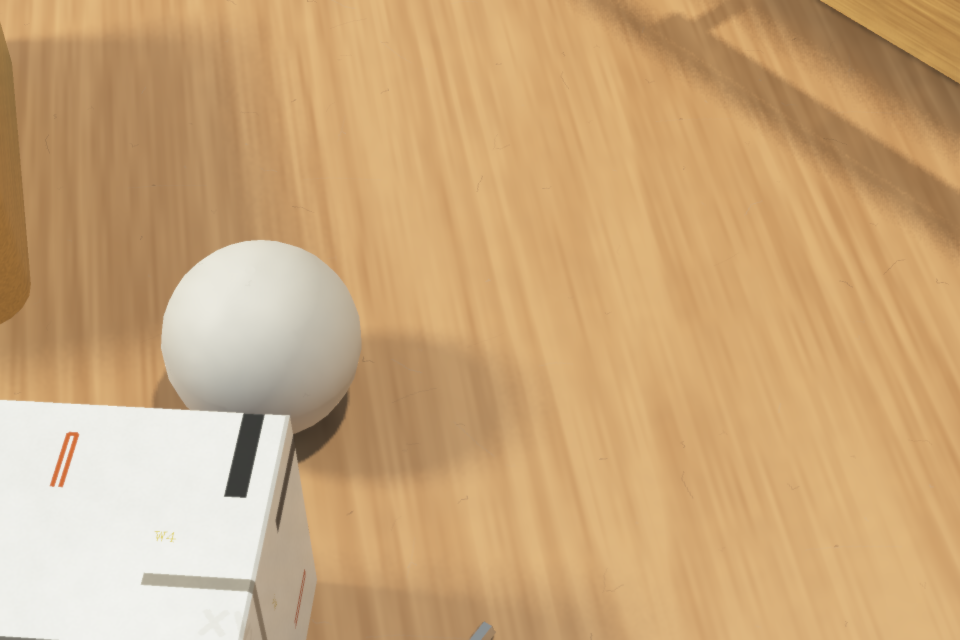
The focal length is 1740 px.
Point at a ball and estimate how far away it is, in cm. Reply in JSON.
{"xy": [262, 334], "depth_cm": 43.9}
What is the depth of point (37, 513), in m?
0.378
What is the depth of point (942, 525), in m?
0.452
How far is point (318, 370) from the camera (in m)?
0.447
